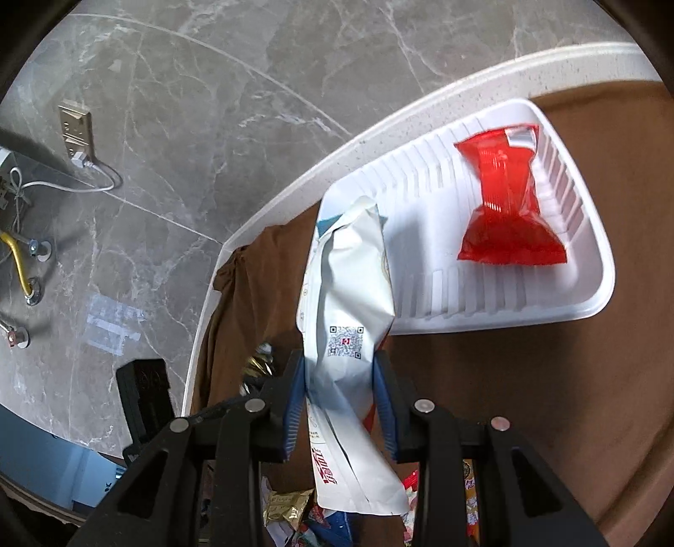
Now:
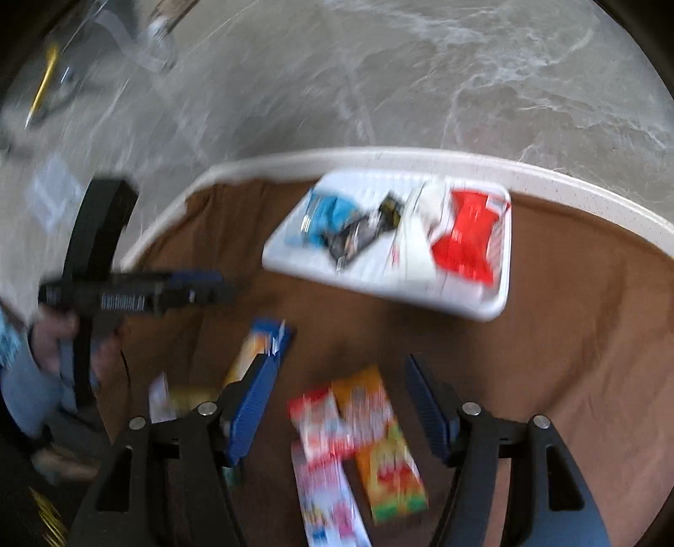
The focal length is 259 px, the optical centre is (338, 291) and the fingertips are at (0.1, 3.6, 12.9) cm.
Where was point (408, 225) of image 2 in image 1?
[440, 216]
